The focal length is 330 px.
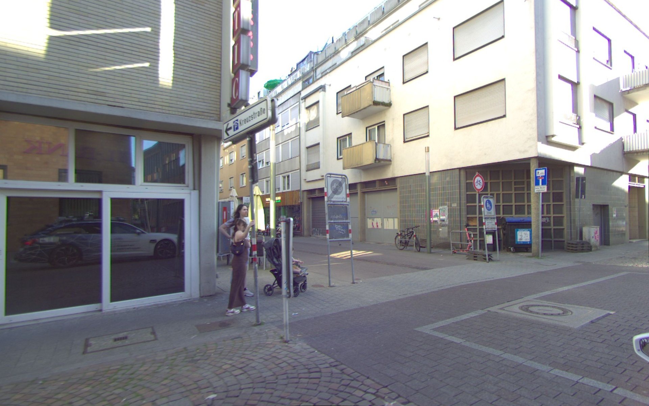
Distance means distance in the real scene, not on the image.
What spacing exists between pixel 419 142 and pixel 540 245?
7078 millimetres

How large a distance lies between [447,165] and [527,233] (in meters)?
4.34

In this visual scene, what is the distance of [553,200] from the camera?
14.5 metres

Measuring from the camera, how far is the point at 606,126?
16743mm

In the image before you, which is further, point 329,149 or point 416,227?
point 329,149

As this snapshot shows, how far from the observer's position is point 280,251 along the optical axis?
440 cm

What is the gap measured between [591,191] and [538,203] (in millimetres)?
3094

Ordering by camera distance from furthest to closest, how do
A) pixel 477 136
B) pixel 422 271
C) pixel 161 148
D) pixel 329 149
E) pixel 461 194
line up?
pixel 329 149, pixel 461 194, pixel 477 136, pixel 422 271, pixel 161 148

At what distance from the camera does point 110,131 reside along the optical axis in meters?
5.79

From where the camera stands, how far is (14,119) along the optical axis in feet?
16.5

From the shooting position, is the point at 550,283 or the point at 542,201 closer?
the point at 550,283

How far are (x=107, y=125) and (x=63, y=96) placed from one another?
0.72 meters

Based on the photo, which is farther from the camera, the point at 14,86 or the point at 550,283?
the point at 550,283

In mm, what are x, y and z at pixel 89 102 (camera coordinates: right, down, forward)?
(-3814, -1586, 5352)

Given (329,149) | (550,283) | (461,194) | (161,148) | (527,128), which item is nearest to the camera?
(161,148)

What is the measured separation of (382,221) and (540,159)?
354 inches

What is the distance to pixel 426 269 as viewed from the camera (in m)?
9.49

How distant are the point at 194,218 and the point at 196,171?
89cm

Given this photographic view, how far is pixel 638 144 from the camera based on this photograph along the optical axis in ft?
54.7

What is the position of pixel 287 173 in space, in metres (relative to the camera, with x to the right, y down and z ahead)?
(-3.61, -2.78, 30.09)

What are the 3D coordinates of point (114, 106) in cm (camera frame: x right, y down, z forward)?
(-344, -154, 539)

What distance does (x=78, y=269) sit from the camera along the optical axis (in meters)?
5.46

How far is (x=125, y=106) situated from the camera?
221 inches
